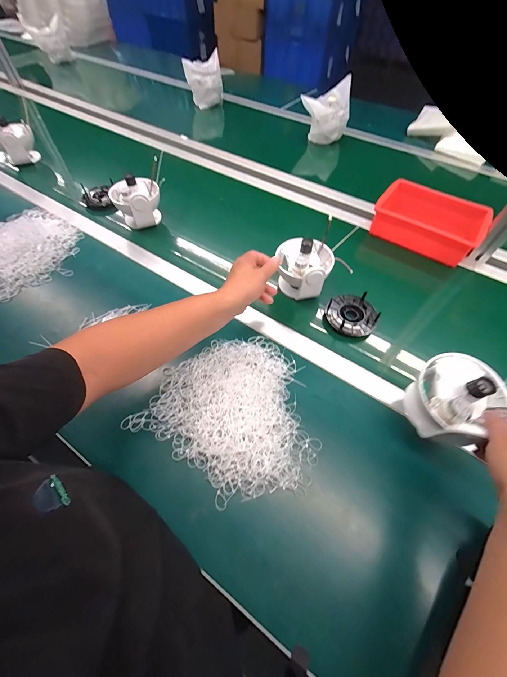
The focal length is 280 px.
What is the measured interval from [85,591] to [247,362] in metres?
0.332

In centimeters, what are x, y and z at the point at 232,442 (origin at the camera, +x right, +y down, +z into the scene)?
(-3.1, 15.3, 41.0)

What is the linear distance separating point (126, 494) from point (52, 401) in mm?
139

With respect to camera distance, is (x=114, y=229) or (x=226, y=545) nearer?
(x=226, y=545)

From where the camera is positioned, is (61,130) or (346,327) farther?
(61,130)

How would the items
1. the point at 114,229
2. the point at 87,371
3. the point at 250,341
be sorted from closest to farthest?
1. the point at 87,371
2. the point at 250,341
3. the point at 114,229

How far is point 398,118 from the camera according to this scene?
3.398 ft

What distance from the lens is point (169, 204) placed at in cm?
73.9

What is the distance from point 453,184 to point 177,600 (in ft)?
4.565

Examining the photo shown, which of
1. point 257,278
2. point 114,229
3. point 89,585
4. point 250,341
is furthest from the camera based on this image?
point 114,229

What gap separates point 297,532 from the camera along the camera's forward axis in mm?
365

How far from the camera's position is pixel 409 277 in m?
0.774

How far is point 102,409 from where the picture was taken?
18.59 inches

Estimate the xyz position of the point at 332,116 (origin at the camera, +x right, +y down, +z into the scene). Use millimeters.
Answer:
(257, -723, 908)

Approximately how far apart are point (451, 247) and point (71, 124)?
135.7cm

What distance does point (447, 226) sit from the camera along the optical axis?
28.12 inches

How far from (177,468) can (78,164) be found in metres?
1.346

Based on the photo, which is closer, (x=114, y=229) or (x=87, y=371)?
(x=87, y=371)

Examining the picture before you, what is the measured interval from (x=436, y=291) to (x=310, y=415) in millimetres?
577

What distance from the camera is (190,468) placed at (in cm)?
41.0

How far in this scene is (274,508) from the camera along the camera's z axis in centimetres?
38.3

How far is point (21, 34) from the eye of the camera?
5.209 ft

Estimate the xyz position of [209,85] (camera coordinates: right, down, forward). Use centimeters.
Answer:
(-17.1, -98.8, 108.6)
